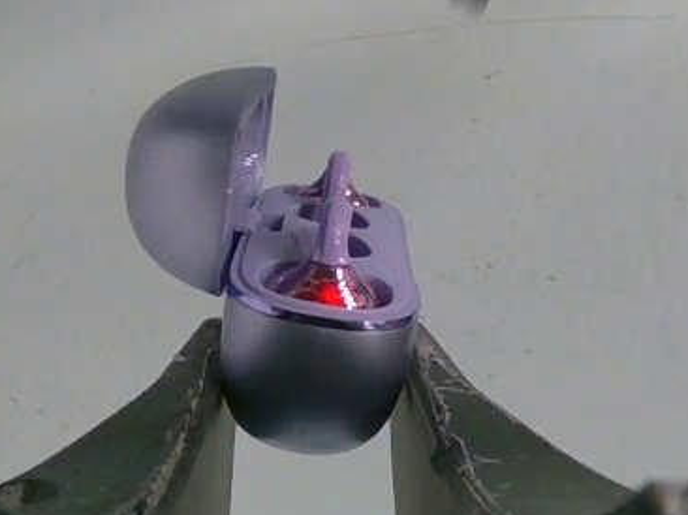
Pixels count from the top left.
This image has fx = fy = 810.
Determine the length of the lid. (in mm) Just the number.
31

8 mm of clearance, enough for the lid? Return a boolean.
False

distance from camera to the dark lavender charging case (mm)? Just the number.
106

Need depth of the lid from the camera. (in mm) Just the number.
109

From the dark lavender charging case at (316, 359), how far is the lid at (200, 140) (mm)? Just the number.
33

